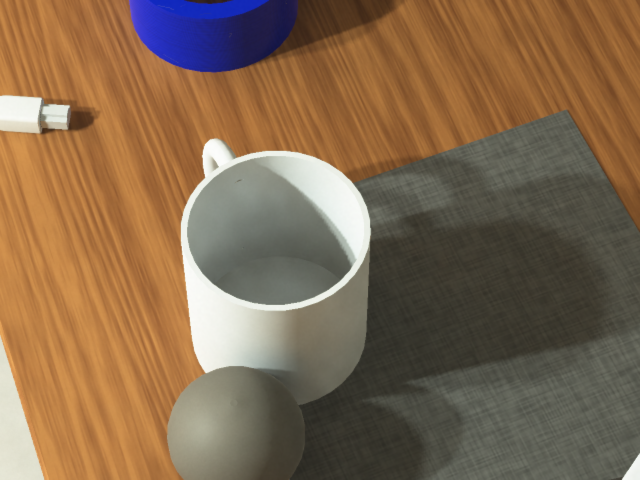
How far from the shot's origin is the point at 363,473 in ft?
3.144

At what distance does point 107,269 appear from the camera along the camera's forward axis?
102.2 cm

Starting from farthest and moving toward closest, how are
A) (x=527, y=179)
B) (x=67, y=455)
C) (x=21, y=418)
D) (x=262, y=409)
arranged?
1. (x=21, y=418)
2. (x=527, y=179)
3. (x=67, y=455)
4. (x=262, y=409)

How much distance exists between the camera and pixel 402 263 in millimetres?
1023

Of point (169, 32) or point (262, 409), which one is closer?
point (262, 409)

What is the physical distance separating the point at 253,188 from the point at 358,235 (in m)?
0.059

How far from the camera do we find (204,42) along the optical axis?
3.507 ft

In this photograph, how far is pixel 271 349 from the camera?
927mm

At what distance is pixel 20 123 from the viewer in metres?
1.060

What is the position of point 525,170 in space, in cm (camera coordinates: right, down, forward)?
(11.2, -3.8, 105.5)

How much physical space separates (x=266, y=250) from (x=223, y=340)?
0.092 meters

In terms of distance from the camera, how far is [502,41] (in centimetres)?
110.4

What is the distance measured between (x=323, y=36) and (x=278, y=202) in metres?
0.163

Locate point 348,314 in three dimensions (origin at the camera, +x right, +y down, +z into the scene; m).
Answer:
(0.014, 0.036, 0.932)

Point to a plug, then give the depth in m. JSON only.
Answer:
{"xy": [31, 114], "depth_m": 1.059}

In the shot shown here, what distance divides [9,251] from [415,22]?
0.270 metres

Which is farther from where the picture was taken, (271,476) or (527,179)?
(527,179)

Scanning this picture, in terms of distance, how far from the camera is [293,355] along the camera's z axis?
36.75 inches
